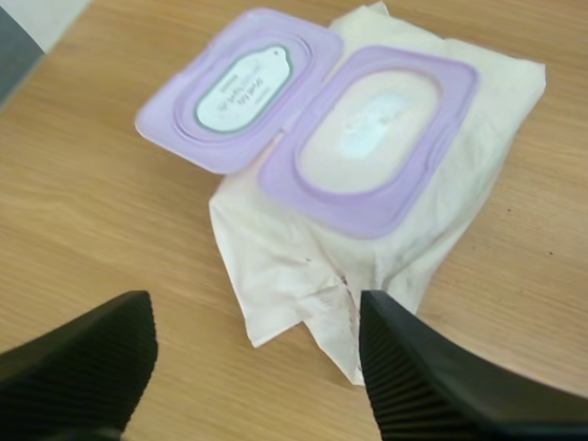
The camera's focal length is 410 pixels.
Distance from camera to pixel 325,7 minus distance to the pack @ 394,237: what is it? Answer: 15.2 cm
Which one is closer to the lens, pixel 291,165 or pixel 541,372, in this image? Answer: Pixel 291,165
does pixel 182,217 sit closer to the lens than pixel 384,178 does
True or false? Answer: False
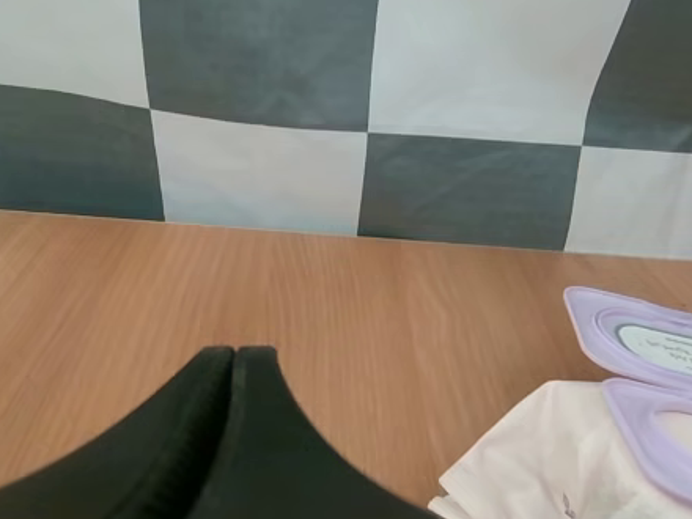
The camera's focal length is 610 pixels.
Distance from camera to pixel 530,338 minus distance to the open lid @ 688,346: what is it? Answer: 9.7 cm
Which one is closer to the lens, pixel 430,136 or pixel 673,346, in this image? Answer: Pixel 673,346
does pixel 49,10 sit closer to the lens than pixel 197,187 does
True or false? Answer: True
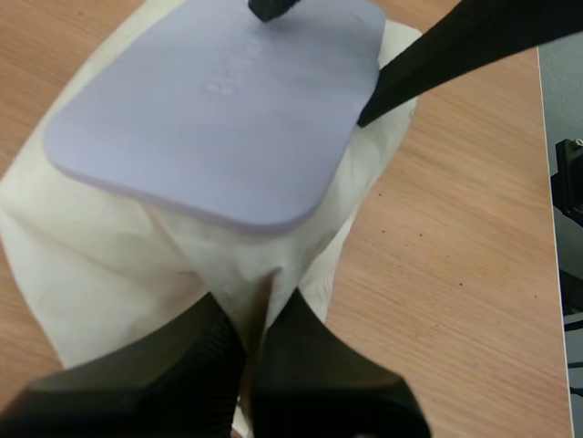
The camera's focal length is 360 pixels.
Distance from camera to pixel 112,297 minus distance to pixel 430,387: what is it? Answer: -3.5 cm
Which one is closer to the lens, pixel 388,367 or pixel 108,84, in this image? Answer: Pixel 108,84
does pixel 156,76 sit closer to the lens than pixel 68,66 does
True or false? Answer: True
